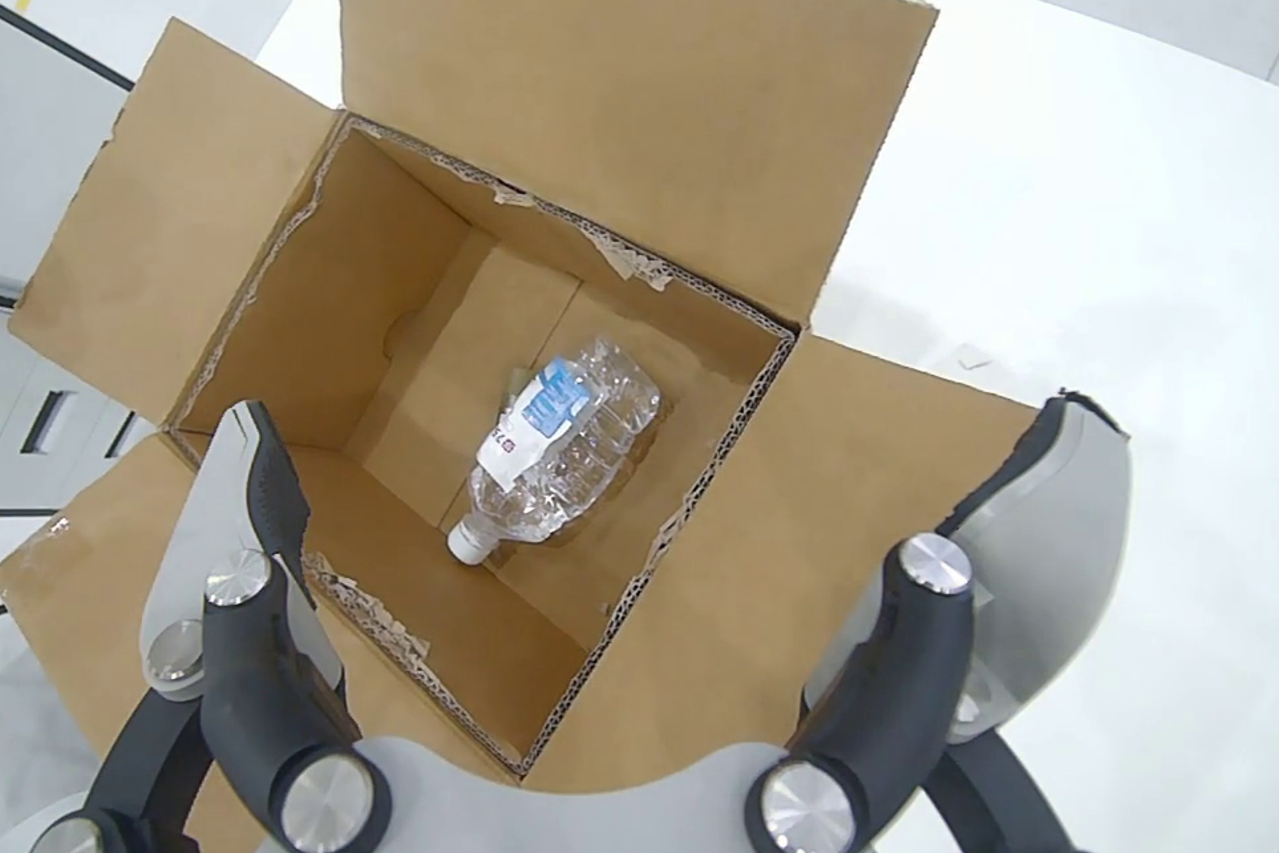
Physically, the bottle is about 17.8 cm in length.
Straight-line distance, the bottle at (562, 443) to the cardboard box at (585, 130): 21.0 cm.
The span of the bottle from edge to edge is 8.3 cm.
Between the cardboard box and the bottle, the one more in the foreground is the cardboard box.
